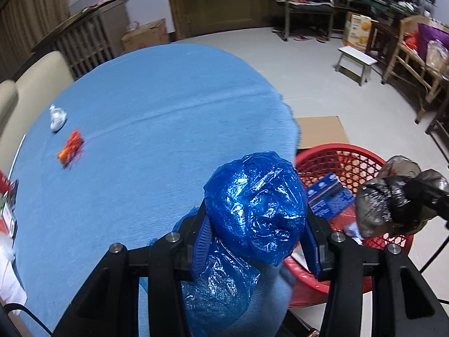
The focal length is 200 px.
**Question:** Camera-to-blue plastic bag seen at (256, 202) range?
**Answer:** 9.3 cm

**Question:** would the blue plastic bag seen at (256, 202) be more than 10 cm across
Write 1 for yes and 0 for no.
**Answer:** 0

